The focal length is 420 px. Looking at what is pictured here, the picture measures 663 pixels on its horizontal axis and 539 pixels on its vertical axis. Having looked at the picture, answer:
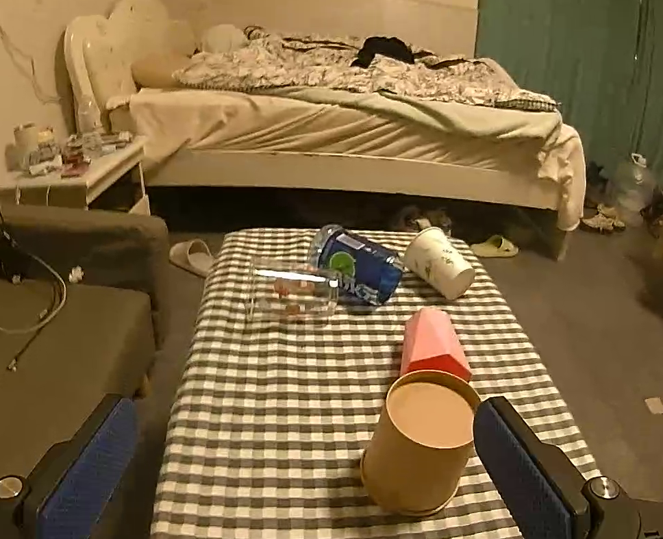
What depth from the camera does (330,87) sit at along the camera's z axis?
1.503 meters

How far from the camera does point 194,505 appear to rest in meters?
0.273

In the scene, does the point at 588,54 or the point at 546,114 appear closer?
the point at 546,114

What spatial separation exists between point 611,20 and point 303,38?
2.618m

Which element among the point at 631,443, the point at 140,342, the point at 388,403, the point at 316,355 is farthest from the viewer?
the point at 631,443

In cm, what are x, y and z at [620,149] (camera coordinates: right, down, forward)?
(259.2, -107.5, 300.0)

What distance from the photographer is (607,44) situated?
8.406ft

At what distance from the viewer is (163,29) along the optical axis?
6.317ft

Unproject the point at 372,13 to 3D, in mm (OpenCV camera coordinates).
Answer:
(310, -1768, 2520)

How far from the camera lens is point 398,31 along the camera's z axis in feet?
8.498

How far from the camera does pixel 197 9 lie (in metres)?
2.436

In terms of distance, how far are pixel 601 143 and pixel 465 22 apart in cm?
158.0

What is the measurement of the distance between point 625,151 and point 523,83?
48.05 inches

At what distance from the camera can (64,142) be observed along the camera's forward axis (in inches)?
47.52

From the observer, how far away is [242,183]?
1543 mm

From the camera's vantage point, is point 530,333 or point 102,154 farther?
point 530,333

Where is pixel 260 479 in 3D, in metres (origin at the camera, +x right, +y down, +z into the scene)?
(-0.055, 0.168, 0.303)

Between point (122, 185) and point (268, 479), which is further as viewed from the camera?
point (122, 185)

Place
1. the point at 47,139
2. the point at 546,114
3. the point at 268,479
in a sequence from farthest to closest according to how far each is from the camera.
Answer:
the point at 546,114
the point at 47,139
the point at 268,479

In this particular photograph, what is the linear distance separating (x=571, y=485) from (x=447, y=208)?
6.176 feet

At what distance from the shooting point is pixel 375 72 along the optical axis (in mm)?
1707

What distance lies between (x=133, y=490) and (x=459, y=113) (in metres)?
1.563

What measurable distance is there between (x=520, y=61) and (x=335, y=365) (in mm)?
3193
